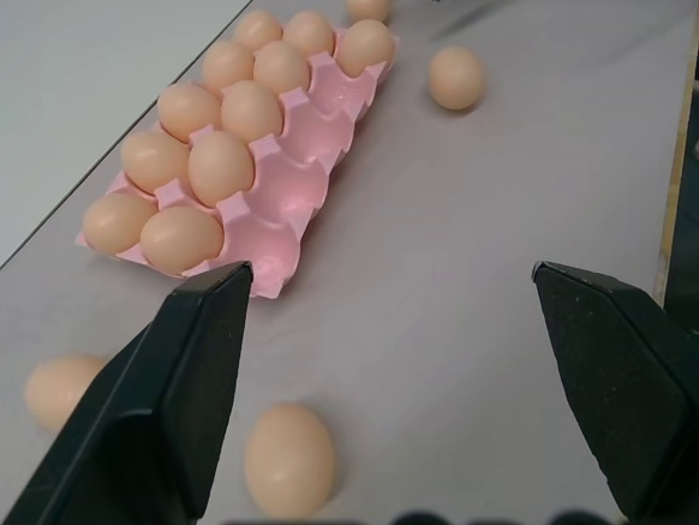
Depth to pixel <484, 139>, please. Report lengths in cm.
Approximately 30.4 cm
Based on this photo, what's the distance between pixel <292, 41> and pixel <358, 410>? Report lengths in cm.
Approximately 25.9 cm
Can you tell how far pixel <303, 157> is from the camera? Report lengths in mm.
Approximately 304 mm
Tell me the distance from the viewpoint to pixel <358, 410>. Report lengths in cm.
Approximately 22.3 cm
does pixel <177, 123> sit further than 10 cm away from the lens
Yes
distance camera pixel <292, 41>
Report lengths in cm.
Approximately 33.7 cm
